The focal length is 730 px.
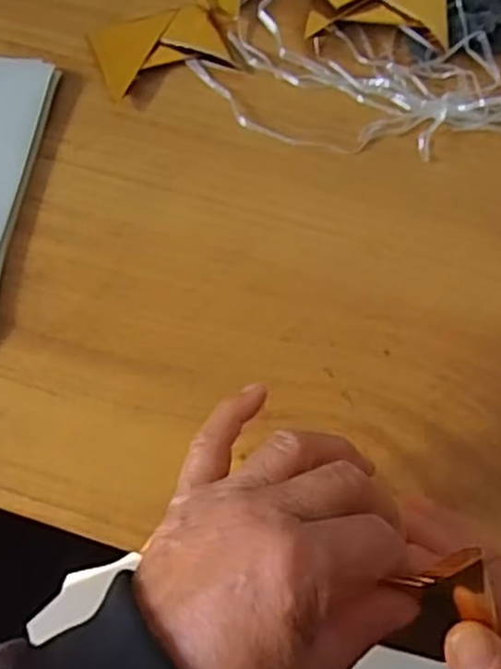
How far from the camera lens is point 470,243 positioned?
46.4cm

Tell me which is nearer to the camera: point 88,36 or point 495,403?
point 495,403

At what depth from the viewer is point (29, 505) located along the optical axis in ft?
1.279

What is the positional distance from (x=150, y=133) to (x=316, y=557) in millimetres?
337

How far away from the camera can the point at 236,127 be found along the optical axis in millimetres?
489

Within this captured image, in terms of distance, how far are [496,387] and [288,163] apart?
19.2 centimetres

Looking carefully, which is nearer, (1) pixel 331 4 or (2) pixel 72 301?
(2) pixel 72 301

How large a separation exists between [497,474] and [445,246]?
0.465 ft

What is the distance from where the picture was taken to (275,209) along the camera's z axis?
465 millimetres

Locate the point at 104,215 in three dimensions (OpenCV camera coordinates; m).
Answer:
(-0.094, -0.077, 0.461)

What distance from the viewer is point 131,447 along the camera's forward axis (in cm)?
40.5

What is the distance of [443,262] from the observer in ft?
1.497

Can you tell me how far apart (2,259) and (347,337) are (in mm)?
214

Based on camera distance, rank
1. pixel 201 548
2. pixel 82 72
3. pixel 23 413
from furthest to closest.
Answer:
pixel 82 72 > pixel 23 413 > pixel 201 548

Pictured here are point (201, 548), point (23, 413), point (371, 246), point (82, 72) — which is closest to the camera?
point (201, 548)

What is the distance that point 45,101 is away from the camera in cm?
48.2

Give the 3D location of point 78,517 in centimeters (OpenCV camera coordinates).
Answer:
(-9.1, 9.6, 38.9)

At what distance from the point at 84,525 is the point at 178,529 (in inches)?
5.75

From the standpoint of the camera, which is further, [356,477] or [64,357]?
[64,357]

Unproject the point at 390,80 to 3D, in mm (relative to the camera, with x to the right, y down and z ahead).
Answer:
(99, -178, 501)

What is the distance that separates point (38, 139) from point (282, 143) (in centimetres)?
16.5

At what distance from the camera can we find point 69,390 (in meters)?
0.414

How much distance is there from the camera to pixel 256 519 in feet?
0.807
